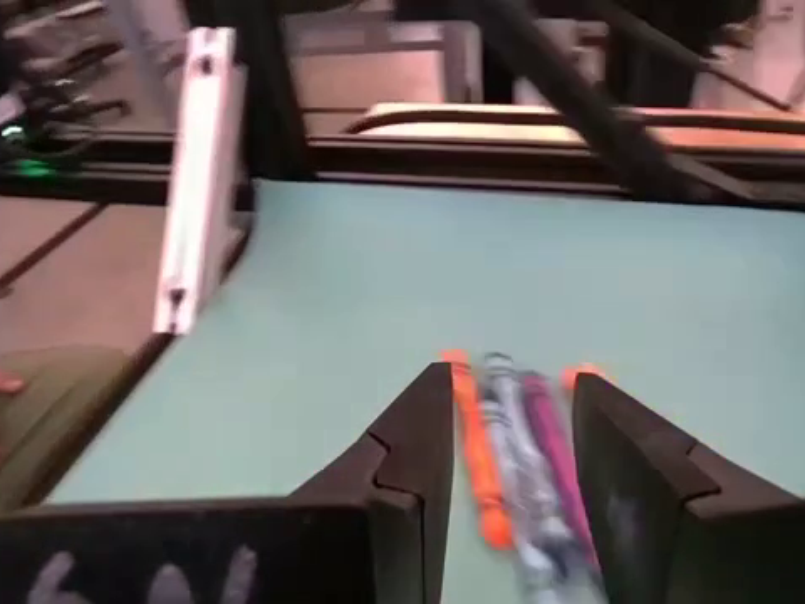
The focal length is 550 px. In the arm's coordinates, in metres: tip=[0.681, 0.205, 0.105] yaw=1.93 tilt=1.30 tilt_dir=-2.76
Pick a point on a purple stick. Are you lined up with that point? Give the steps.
Purple stick: pixel (552, 440)
Going straight down, the gripper lands at: (524, 594)
Gap right in the image ≈ 0.015 m
Gap up in the image ≈ 0.050 m
Image right, in the arm's axes = (cos(yaw), sin(yaw)) = (cos(1.93), sin(1.93)) = (-0.352, 0.936)
Image up, in the arm's axes = (-sin(yaw), cos(yaw)) = (-0.936, -0.352)
Move = gap right × image right + gap up × image up = 0.015 × (-0.352, 0.936) + 0.050 × (-0.936, -0.352) = (-0.052, -0.004) m
Target = tip + move = (0.681, 0.205) + (-0.052, -0.004) = (0.629, 0.201) m
Distance to move = √((-0.052)² + (-0.004)²) = 0.052 m
Lined up (within 0.02 m)? 0.052 ≥ 0.02, so no
